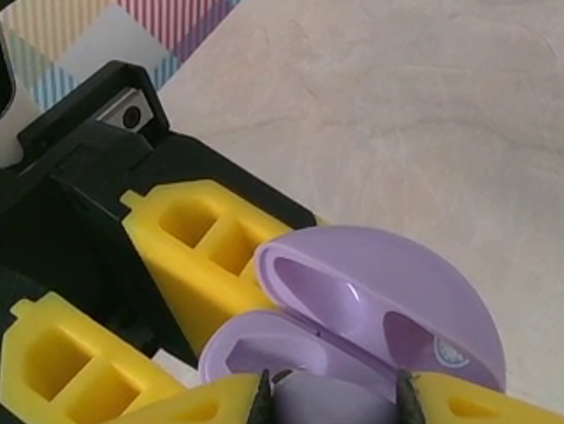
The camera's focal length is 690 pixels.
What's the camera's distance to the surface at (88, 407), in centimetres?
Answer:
About 11.7 centimetres from the camera.
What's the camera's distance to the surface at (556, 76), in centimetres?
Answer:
About 43.1 centimetres from the camera.
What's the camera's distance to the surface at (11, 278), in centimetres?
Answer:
About 13.2 centimetres from the camera.
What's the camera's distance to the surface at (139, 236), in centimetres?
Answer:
About 13.8 centimetres from the camera.
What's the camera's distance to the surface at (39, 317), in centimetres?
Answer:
About 12.4 centimetres from the camera.
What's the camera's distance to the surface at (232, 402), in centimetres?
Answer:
About 8.2 centimetres from the camera.
